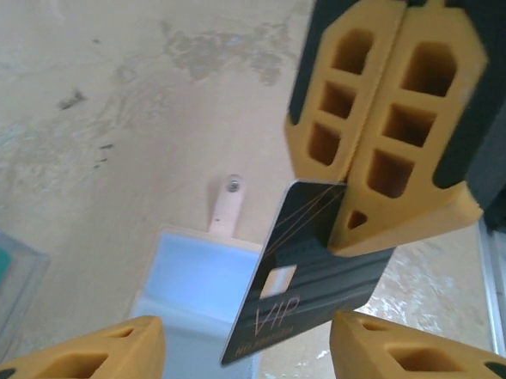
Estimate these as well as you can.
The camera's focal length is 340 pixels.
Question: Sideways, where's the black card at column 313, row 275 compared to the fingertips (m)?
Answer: 0.021 right

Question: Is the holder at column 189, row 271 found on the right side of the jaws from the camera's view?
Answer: no

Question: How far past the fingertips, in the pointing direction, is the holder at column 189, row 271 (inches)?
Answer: 6.0

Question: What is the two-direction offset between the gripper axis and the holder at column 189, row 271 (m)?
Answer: 0.044 left and 0.098 down

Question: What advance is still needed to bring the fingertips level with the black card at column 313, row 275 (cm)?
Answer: 1.1

